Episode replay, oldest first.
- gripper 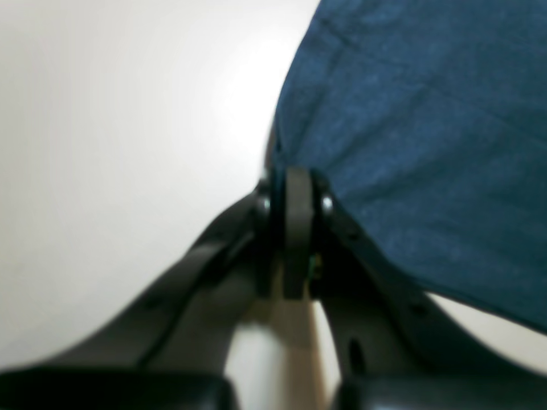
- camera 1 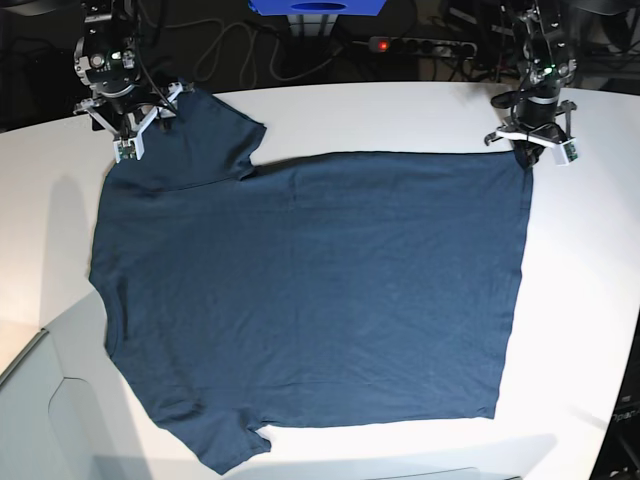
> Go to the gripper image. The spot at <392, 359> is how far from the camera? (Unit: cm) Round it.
6
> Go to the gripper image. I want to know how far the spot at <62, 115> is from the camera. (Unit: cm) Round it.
12
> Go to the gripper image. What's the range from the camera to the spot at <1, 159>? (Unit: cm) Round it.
12
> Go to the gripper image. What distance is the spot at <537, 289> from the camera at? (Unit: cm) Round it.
12
